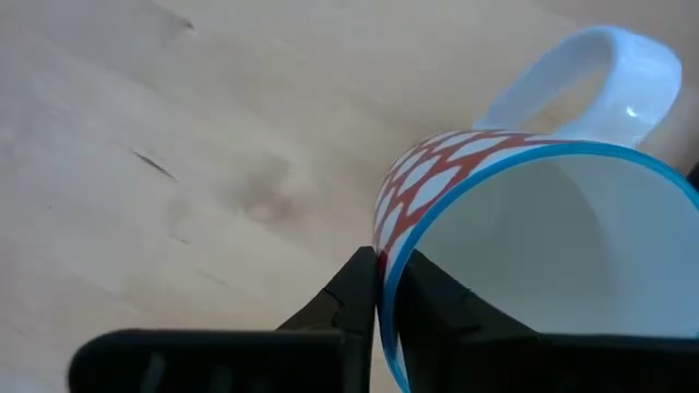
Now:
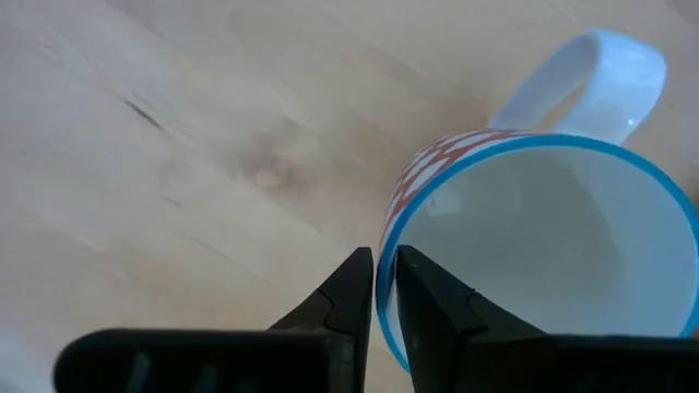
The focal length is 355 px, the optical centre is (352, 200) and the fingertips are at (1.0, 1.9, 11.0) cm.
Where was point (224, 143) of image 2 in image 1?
[223, 183]
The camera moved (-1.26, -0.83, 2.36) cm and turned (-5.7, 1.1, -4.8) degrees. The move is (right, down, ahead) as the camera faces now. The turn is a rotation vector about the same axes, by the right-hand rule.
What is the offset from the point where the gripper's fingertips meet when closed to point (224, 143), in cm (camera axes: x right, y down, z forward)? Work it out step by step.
Same point in image 1: (223, 183)
Lens distortion: small
With the camera's turn undone = (223, 183) rotated by (5.7, -1.1, 4.8) degrees = (217, 136)
Shift in x = 217 − 224 = -7 px, too small to triangulate
Depth by eye ≈ 21.0 cm
Right of the camera = (x − centre x) × depth / focal length = (224 − 352) × 21.0 / 355 = -7.6 cm
Down from the camera = (y − centre y) × depth / focal length = (143 − 200) × 21.0 / 355 = -3.4 cm
From the fingertips = (right, down, depth) − fingertips = (-7.6, -3.4, 21.0) − (1.0, 1.9, 11.0) = (-8.6, -5.3, 10.0) cm
If I closed now, would that point be between the fingertips? no
